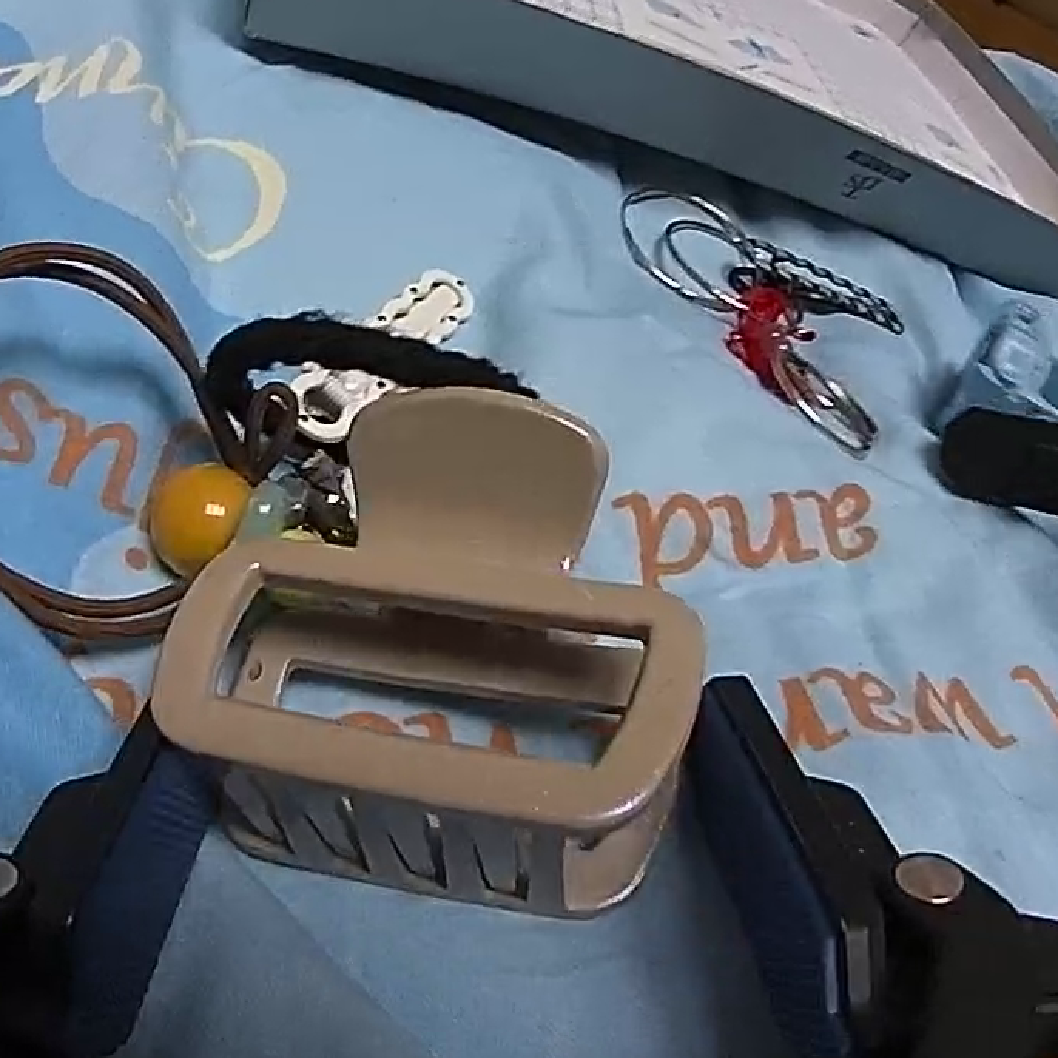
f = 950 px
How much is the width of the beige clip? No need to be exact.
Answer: ~0.05 metres
